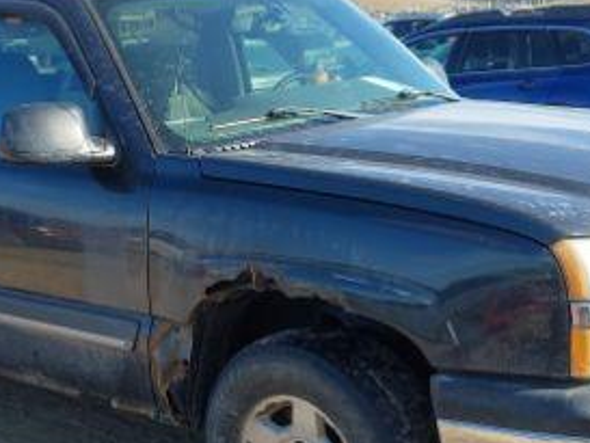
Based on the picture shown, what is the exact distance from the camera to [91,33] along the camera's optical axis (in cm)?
398

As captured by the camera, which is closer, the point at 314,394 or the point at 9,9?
the point at 314,394

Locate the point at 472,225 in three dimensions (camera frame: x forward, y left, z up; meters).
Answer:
(3.03, -0.46, -0.01)

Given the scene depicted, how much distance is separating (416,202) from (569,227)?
42cm

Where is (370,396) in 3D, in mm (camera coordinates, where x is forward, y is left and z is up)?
(3232, -216, -502)

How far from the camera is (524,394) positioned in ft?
9.68

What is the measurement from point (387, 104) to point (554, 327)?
1.68 meters

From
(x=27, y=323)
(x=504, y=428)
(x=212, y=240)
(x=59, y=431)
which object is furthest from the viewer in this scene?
(x=59, y=431)

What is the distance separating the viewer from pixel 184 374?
376cm

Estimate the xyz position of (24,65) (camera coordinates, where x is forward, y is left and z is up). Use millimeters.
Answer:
(4219, 1013, 584)

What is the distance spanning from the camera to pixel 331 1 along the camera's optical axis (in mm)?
4963

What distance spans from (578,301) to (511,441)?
41 centimetres

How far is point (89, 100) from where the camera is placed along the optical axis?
392 centimetres

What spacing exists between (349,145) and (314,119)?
1.41 ft

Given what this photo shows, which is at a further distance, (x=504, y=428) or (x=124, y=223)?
(x=124, y=223)

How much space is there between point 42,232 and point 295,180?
1.10 metres

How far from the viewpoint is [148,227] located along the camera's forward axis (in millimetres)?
3695

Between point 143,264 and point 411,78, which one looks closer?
point 143,264

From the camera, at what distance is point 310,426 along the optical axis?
344cm

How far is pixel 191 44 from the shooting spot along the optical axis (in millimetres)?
4164

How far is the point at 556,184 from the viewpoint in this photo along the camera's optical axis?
3.24 m

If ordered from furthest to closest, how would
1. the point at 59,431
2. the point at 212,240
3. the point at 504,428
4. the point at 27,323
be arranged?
the point at 59,431, the point at 27,323, the point at 212,240, the point at 504,428

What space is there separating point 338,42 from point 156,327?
153 cm
